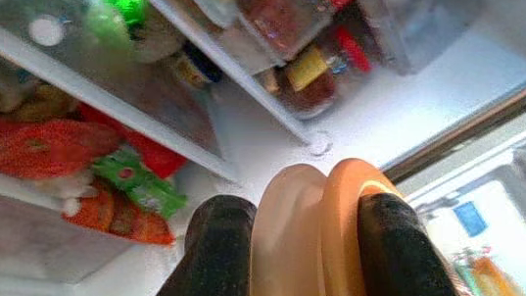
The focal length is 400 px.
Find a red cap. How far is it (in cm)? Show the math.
Position in the image: (347, 41)
Opposite edges: (338, 29), (369, 70)
Size in the image = sqrt((369 - 338)^2 + (70 - 29)^2) = 51 px
Physical size ≈ 7.8 cm
Depth = focal length * physical size / size in the image = 400 * 7.8 / 51 = 61.2 cm
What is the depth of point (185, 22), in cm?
40.8
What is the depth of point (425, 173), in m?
0.58
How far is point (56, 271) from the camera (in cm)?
80.8
